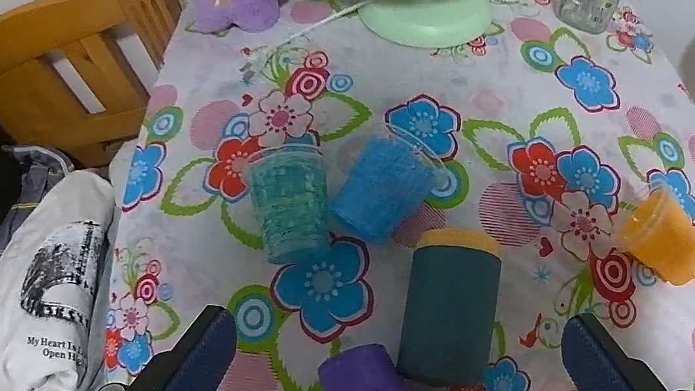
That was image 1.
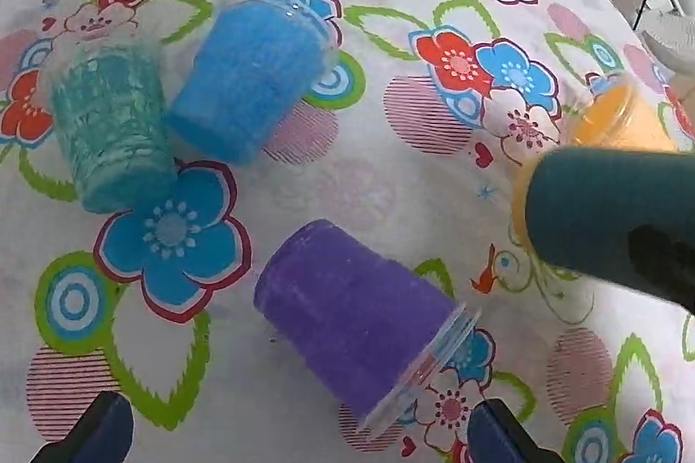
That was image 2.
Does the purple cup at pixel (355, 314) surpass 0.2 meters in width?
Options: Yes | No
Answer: No
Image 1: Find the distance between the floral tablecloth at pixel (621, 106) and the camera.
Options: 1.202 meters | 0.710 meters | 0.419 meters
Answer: 0.419 meters
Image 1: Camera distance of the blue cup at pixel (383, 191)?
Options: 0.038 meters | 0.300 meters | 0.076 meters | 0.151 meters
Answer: 0.300 meters
